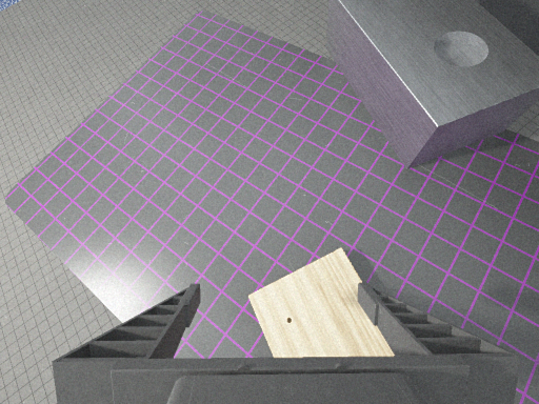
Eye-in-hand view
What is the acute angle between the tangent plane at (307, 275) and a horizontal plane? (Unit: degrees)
Approximately 0 degrees
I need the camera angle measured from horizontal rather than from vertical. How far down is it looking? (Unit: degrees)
Approximately 67 degrees
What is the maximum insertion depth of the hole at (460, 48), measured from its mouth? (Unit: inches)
Approximately 0.5 inches
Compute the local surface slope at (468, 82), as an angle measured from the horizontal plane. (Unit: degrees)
Approximately 0 degrees
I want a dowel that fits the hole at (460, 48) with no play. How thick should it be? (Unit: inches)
Approximately 1.8 inches
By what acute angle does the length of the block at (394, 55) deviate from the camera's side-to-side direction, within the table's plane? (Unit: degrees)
Approximately 70 degrees
